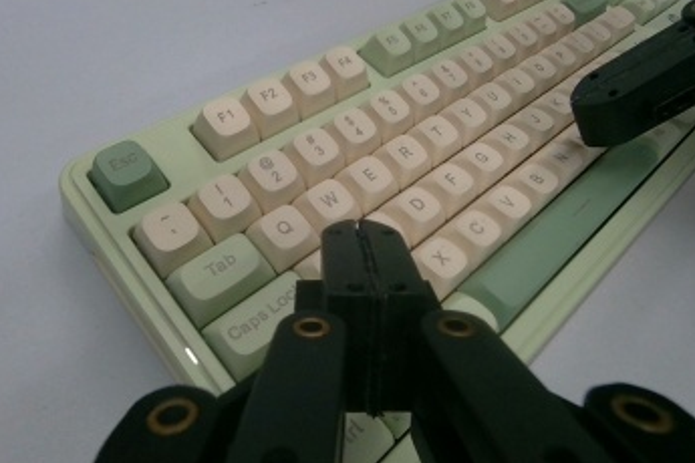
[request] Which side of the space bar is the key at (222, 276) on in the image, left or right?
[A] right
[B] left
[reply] [B]
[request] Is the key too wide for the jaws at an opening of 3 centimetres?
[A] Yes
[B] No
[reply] [B]
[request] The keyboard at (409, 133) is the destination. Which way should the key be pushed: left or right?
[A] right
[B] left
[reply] [A]
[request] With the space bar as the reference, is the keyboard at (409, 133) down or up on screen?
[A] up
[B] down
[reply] [A]
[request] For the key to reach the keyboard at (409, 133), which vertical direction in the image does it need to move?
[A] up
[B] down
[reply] [A]
